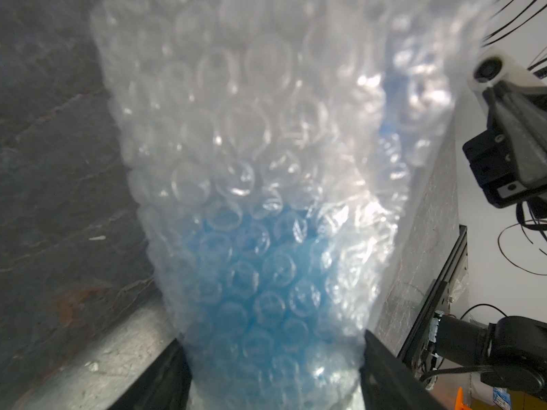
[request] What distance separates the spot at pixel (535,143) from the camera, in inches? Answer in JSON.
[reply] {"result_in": 6.3}
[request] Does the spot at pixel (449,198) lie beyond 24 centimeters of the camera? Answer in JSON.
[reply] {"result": true}
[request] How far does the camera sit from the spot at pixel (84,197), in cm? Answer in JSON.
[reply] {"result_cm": 9.6}
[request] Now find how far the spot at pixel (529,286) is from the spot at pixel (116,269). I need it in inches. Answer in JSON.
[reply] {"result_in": 31.3}
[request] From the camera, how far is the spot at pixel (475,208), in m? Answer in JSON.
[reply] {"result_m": 0.535}
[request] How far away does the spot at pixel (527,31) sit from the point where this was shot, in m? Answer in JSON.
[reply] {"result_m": 0.411}
